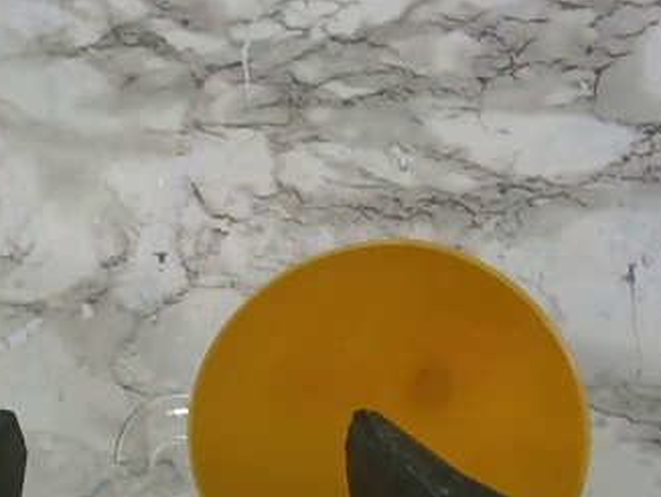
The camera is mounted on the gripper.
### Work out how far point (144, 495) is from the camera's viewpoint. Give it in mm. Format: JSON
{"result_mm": 354}

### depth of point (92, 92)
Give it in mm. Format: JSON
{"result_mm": 375}

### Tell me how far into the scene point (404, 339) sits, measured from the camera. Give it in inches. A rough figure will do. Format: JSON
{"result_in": 7}

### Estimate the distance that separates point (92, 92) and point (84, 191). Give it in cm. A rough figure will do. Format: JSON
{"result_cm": 5}

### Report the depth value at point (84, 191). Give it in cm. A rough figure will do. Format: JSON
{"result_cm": 37}

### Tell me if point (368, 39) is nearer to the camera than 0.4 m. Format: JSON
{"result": true}

